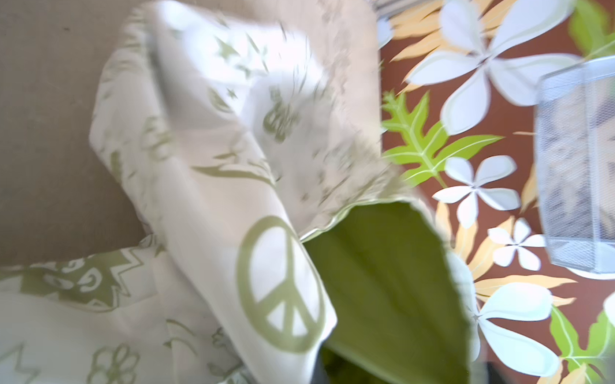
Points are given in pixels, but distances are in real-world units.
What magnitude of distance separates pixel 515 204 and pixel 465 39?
0.325 metres

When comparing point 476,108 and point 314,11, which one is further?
point 476,108

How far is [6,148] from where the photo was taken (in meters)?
0.111

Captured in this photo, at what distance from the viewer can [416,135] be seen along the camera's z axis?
1.946 feet

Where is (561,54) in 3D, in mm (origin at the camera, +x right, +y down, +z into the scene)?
(431, -220, 451)

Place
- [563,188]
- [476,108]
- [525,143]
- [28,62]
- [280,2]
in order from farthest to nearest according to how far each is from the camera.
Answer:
[476,108] → [525,143] → [563,188] → [280,2] → [28,62]

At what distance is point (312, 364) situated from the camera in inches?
2.73

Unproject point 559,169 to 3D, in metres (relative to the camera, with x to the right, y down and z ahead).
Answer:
(0.438, -0.036, 0.461)

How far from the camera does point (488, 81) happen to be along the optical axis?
0.508 meters

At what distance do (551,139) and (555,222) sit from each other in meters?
0.139

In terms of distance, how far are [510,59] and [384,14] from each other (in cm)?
26.7

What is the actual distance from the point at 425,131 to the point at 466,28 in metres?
0.194

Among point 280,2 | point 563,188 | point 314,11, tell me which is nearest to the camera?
point 280,2

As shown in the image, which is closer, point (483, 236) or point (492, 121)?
point (492, 121)

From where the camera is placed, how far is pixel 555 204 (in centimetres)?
47.0

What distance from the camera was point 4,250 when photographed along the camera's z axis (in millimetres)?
111

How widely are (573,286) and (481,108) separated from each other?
0.349 m

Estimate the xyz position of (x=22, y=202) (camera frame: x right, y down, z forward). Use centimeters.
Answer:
(-14.6, 0.5, 11.6)

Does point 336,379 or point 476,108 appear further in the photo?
point 476,108

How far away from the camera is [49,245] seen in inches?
4.91

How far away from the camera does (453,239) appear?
0.582 m

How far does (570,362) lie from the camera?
500 mm

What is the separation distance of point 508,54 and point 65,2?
638 mm
